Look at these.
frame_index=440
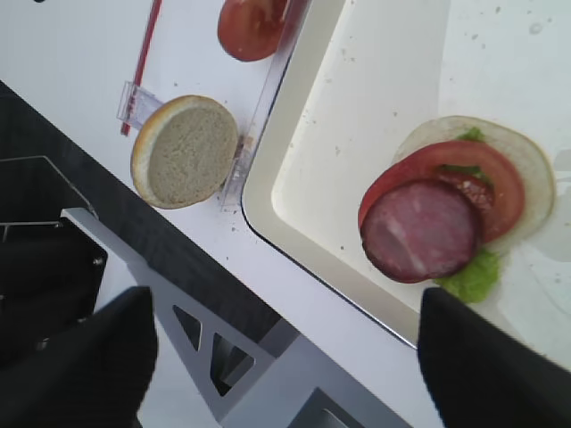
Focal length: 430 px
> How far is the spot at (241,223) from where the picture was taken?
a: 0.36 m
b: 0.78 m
a
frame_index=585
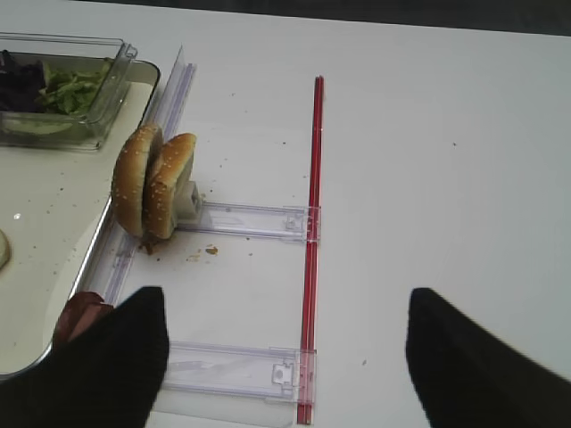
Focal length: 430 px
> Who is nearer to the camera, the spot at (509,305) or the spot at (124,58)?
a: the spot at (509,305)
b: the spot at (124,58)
a
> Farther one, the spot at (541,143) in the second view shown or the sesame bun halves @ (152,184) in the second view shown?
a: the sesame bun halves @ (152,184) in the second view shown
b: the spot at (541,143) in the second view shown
b
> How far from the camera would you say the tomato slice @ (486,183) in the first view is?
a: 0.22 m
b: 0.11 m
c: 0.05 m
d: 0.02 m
a
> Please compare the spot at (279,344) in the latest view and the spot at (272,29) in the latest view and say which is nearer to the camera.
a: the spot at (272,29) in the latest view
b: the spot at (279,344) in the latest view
b
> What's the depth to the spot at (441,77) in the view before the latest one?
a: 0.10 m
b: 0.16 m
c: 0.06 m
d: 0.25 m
d
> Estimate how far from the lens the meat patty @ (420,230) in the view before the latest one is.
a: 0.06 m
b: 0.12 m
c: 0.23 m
c
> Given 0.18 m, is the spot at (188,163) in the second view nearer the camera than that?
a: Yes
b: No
b
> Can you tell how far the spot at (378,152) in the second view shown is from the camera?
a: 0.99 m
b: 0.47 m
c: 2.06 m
b
